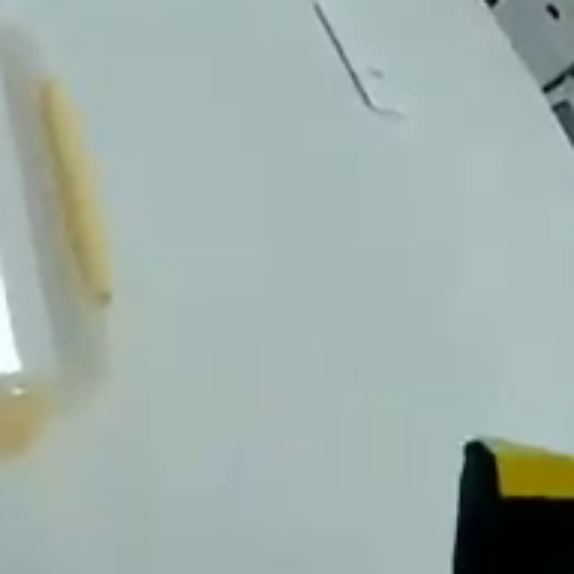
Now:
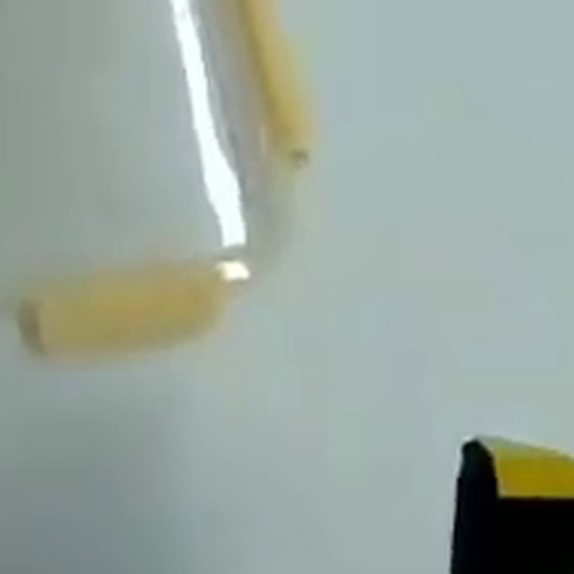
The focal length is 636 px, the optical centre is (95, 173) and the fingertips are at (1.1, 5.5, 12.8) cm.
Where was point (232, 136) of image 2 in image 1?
[46, 276]
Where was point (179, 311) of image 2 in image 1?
[1, 432]
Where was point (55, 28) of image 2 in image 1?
out of view
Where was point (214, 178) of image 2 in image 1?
[29, 314]
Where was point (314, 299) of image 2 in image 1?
[119, 422]
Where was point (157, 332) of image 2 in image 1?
out of view
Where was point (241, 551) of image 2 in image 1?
out of view
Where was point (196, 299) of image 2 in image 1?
[15, 421]
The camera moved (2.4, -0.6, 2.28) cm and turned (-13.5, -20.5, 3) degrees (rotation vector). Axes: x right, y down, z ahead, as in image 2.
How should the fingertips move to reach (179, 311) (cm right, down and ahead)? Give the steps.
Same point in image 1: (1, 432)
Lens distortion: too large to triangulate
Depth by eye ≈ 21.7 cm
Right of the camera = (x − centre x) × depth / focal length = (179 − 95) × 21.7 / 636 = 2.9 cm
Down from the camera = (y − centre y) × depth / focal length = (311 − 173) × 21.7 / 636 = 4.7 cm
Offset = (right, down, depth) − fingertips = (2.9, 4.7, 21.7) − (1.1, 5.5, 12.8) = (1.8, -0.8, 8.9) cm
Between the fingers? no
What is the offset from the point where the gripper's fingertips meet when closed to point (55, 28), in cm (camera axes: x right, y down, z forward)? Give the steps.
Same point in image 1: out of view, so can't triangulate
Depth by eye ≈ 25.1 cm
Right of the camera ≈ -1.6 cm
Down from the camera ≈ -5.9 cm
Offset = (right, down, depth) − fingertips = (-1.6, -5.9, 25.1) − (1.1, 5.5, 12.8) = (-2.7, -11.4, 12.3) cm
Between the fingers? no
